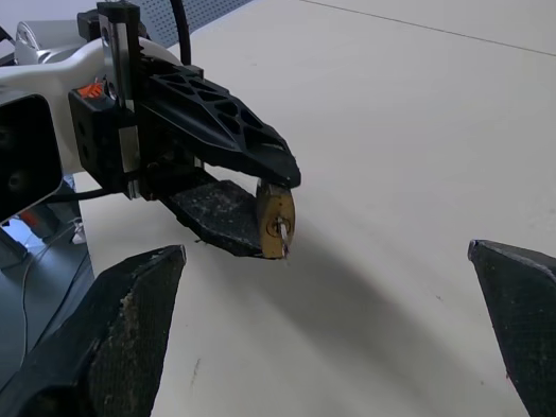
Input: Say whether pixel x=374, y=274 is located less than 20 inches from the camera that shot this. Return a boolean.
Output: true
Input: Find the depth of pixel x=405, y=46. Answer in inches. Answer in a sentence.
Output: The depth of pixel x=405, y=46 is 15.5 inches.
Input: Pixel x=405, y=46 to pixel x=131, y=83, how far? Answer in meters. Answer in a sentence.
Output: The actual distance between pixel x=405, y=46 and pixel x=131, y=83 is close to 0.317 meters.
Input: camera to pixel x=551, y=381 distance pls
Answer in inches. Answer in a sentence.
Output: The estimated depth of pixel x=551, y=381 from the camera is 2.7 inches.
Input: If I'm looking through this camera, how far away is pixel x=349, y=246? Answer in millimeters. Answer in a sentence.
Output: The depth of pixel x=349, y=246 is 235 millimeters.
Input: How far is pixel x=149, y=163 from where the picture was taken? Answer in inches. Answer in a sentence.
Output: The z-distance from the camera to pixel x=149, y=163 is 6.9 inches.
